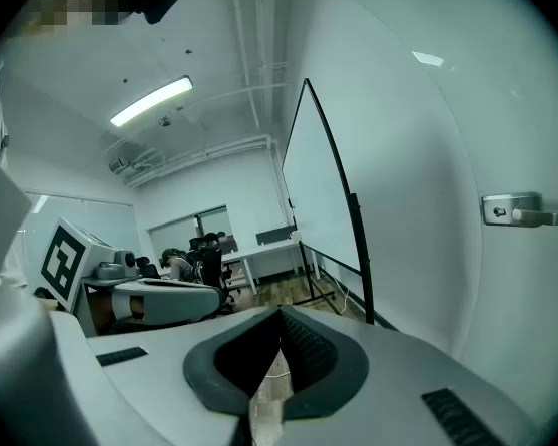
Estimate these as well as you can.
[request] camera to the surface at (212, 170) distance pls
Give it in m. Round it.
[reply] around 3.11 m
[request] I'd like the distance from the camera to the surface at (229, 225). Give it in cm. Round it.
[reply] around 314 cm
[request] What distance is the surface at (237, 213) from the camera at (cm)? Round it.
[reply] around 310 cm
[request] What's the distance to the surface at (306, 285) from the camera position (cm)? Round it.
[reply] around 237 cm
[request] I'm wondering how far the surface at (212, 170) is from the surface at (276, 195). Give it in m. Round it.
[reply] around 1.53 m
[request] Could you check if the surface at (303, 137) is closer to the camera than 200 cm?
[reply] yes
